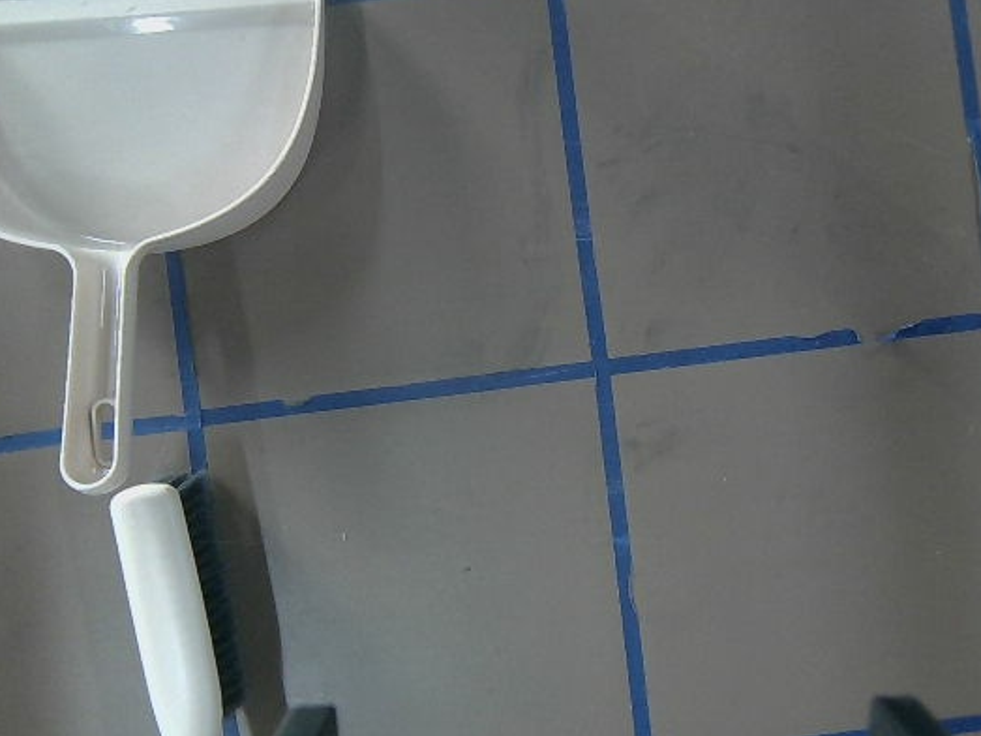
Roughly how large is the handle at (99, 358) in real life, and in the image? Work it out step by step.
True size ≈ 12.9 cm
Endpoints: (93, 493), (104, 253)
Size in the image = sqrt((104 - 93)^2 + (493 - 253)^2) = 240 px
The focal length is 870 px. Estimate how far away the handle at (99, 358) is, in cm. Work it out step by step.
Distance from the camera = focal length * true size / size in the image = 870 * 12.9 / 240 = 46.8 cm
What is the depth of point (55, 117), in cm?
51.5
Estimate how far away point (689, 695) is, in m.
0.52
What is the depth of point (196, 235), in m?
0.49
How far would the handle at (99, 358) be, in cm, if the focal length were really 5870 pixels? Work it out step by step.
Distance from the camera = focal length * true size / size in the image = 5870 * 12.9 / 240 = 315.5 cm
